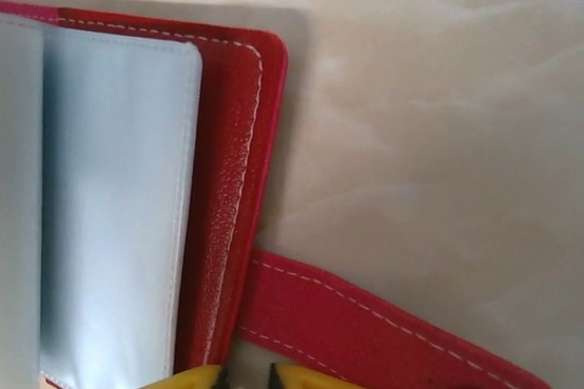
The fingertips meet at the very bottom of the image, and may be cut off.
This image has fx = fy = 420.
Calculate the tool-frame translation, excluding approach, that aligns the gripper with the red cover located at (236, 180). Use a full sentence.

In the gripper's frame, pointing the fingers straight at the red cover located at (236, 180) calls for a shift of 0.1 inches to the left and 1.8 inches up.

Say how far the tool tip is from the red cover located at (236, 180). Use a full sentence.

The distance separating the red cover located at (236, 180) from the fingertips is 1.8 inches.

